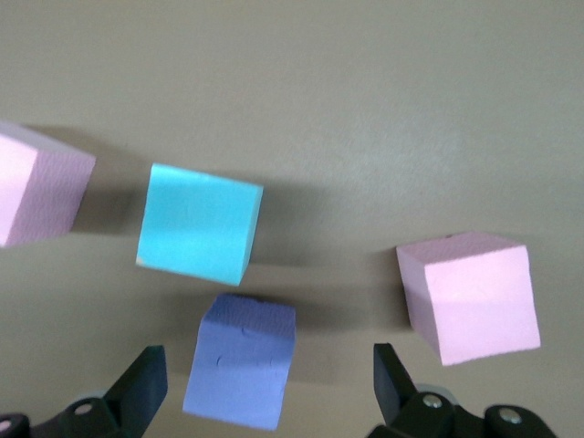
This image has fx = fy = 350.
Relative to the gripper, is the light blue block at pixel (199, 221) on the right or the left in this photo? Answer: left
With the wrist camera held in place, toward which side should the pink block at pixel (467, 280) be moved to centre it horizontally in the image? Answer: left
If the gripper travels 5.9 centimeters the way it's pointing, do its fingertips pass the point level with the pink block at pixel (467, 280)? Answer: yep
